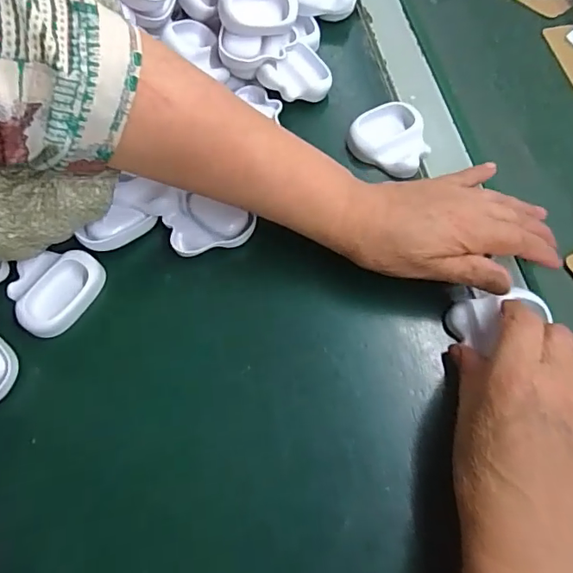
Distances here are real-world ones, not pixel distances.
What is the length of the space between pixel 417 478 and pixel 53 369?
238mm

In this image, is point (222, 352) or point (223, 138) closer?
point (223, 138)

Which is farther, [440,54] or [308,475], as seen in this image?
[440,54]

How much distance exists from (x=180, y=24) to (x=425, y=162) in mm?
233

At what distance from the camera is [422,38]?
445mm

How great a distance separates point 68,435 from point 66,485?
0.028 meters

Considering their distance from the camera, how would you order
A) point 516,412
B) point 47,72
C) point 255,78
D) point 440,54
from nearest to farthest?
point 47,72
point 516,412
point 255,78
point 440,54

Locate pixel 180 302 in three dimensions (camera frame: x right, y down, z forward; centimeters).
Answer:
(-7.6, 0.9, 35.1)

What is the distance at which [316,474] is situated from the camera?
0.310 meters

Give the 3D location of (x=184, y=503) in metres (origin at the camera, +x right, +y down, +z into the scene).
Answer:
(-0.061, 0.125, 0.306)

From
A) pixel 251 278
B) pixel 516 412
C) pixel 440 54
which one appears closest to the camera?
pixel 516 412

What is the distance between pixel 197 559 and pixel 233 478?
1.75 inches

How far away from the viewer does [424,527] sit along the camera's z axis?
304mm

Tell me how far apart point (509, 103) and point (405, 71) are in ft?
0.306

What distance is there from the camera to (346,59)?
17.64 inches

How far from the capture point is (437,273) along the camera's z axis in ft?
1.014

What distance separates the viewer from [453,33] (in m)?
0.447

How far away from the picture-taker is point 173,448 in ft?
1.042

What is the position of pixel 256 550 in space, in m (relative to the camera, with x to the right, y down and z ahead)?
(-0.018, 0.145, 0.295)

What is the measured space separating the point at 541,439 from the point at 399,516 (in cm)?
9.6

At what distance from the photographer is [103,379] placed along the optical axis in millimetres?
328

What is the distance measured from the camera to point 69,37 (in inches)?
9.15

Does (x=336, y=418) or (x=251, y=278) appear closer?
(x=336, y=418)
